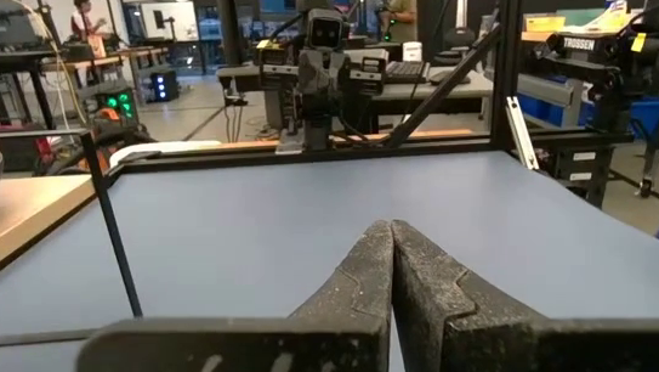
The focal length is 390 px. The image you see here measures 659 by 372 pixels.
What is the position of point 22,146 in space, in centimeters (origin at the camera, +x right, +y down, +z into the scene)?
(-257.0, -33.3, 343.3)

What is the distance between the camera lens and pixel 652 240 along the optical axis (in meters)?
0.41

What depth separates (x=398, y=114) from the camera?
1074 millimetres

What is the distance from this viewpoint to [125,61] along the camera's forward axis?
4738 millimetres

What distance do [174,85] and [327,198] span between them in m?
4.96

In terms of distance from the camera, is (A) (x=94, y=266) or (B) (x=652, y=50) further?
(B) (x=652, y=50)

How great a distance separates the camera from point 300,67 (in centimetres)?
57.4

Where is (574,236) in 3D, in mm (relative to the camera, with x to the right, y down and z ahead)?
(283, 58, 435)

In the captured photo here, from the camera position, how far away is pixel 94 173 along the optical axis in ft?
0.96

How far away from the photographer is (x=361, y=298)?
0.07m

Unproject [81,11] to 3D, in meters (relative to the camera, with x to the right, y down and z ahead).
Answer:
(-2.631, -1.857, 4.282)

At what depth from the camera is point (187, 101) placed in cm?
495.7

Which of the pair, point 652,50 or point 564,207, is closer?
point 564,207

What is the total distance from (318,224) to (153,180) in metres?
0.36

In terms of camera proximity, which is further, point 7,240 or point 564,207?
point 564,207

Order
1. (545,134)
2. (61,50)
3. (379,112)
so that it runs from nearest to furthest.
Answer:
1. (545,134)
2. (379,112)
3. (61,50)

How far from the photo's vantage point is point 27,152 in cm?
345.0

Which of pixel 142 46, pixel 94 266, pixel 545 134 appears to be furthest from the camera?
pixel 142 46

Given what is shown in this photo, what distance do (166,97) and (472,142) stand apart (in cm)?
495.4

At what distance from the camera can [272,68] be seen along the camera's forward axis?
569 mm

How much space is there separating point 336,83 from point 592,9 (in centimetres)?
281.8

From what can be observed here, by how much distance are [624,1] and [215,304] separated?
289.0 cm

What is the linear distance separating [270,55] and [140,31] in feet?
16.55
